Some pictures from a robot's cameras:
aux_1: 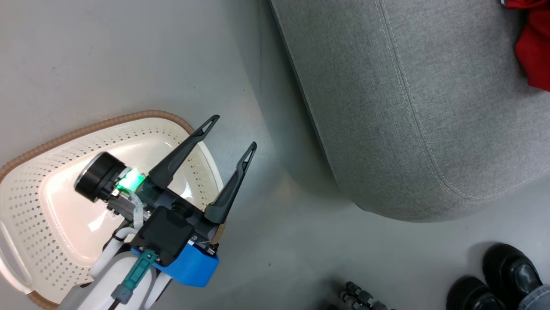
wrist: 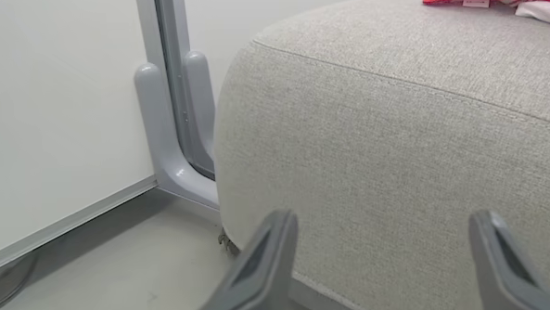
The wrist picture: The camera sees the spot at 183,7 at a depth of 70.1 cm.
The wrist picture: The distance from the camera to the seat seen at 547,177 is 25.0 cm.
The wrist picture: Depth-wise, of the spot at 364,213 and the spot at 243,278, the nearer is the spot at 243,278.
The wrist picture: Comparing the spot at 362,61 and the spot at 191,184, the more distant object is the spot at 191,184.
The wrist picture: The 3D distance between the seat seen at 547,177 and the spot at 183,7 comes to 57.6 cm.
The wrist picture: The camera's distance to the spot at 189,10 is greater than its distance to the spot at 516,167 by 44.8 cm.
